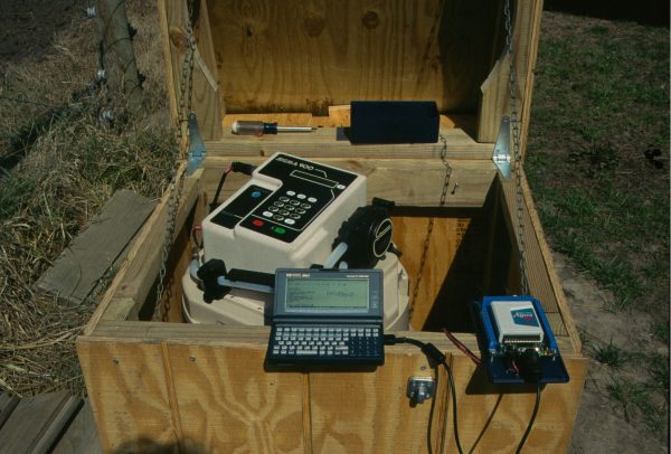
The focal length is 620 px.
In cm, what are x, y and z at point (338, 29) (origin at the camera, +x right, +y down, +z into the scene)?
(1, -66, 209)

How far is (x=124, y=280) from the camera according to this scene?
1.51 meters

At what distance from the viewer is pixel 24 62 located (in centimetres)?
506

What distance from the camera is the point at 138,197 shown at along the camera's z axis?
3219mm

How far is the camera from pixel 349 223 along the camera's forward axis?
1.66 m

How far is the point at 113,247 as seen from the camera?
9.47 feet

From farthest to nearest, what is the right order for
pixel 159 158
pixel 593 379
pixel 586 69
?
pixel 586 69
pixel 159 158
pixel 593 379

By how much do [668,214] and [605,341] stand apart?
1365 millimetres

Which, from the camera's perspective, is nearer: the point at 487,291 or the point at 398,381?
the point at 398,381

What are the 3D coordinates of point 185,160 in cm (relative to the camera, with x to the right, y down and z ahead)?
(-48, -21, 200)

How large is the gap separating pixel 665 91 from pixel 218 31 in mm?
4685

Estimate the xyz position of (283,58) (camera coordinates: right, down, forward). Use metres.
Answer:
(-0.18, -0.58, 2.15)

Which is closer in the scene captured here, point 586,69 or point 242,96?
point 242,96

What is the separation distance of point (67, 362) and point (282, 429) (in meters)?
1.54

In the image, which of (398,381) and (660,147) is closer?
(398,381)

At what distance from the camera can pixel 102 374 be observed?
4.29 ft

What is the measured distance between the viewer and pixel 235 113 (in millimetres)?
2264

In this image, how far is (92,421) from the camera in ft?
7.65

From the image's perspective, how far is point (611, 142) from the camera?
466 centimetres

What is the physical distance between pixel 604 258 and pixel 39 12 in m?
5.85

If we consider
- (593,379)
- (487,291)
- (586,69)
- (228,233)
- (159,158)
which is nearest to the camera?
(228,233)

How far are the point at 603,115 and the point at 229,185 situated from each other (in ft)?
13.0

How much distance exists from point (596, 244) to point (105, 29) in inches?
126
